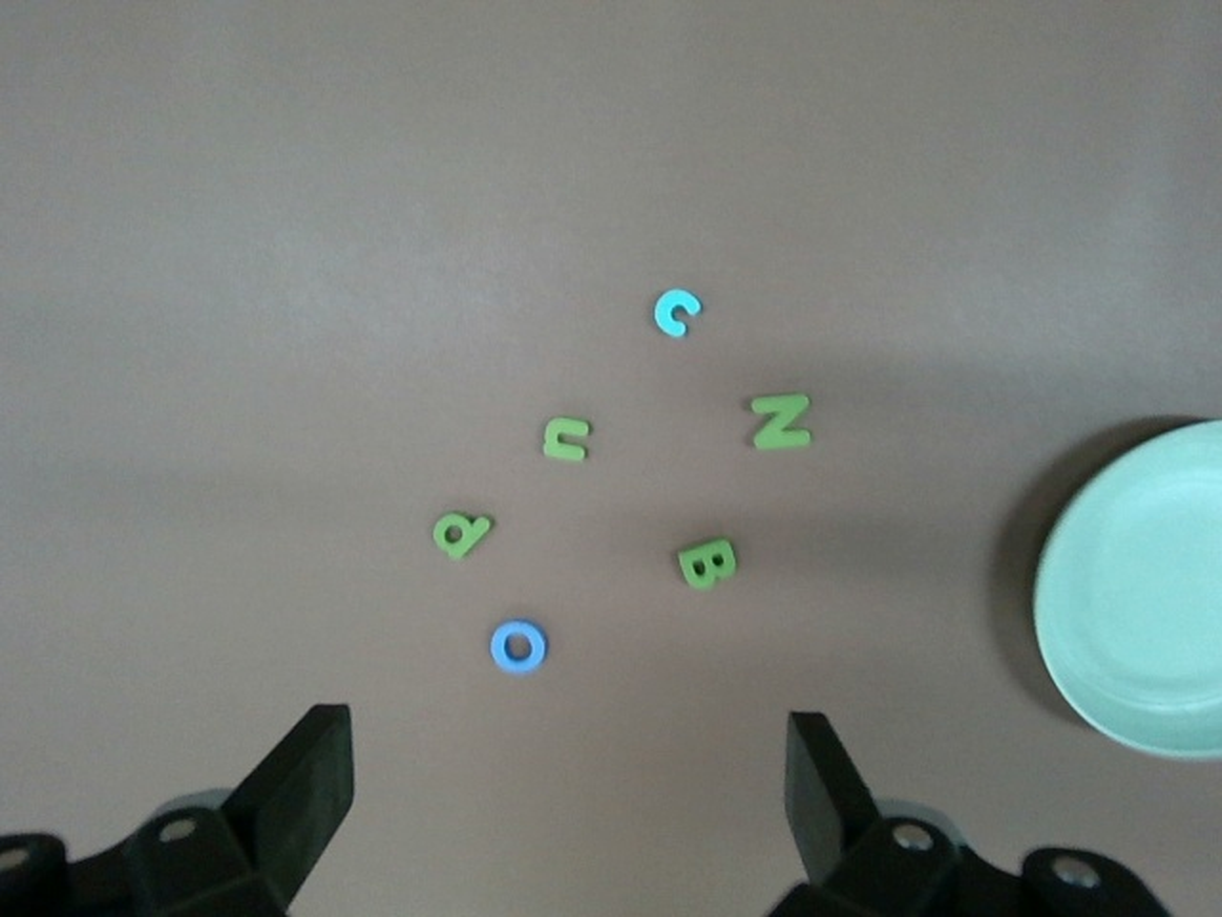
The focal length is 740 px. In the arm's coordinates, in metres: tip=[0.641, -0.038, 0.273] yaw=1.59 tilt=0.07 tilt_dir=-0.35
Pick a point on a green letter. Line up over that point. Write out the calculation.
Green letter: at (707, 562)
Where the gripper would land: (610, 503)
Error right in the image ≈ 0.055 m
Error up in the image ≈ -0.035 m
Image right, in the arm's axes = (cos(yaw), sin(yaw)) = (cos(1.59), sin(1.59)) = (-0.019, 1.000)
Image up, in the arm's axes = (-sin(yaw), cos(yaw)) = (-1.000, -0.019)
Move = error right * image right + error up * image up = 0.055 * (-0.019, 1.000) + (-0.035) * (-1.000, -0.019) = (0.034, 0.056) m
New position = tip + move = (0.641, -0.038) + (0.034, 0.056) = (0.675, 0.018) m
Distance to move = sqrt(0.034^2 + 0.056^2) = 0.066 m
Lined up before the move (within 0.02 m)? 0.066 >= 0.02, so no
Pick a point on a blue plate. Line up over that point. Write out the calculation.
Blue plate: at (1131, 564)
Where the gripper would land: (610, 503)
Error right in the image ≈ 0.304 m
Error up in the image ≈ -0.040 m
Image right, in the arm's axes = (cos(yaw), sin(yaw)) = (cos(1.59), sin(1.59)) = (-0.019, 1.000)
Image up, in the arm's axes = (-sin(yaw), cos(yaw)) = (-1.000, -0.019)
Move = error right * image right + error up * image up = 0.304 * (-0.019, 1.000) + (-0.040) * (-1.000, -0.019) = (0.034, 0.305) m
New position = tip + move = (0.641, -0.038) + (0.034, 0.305) = (0.675, 0.267) m
Distance to move = sqrt(0.034^2 + 0.305^2) = 0.307 m
Lined up before the move (within 0.02 m)? 0.307 >= 0.02, so no
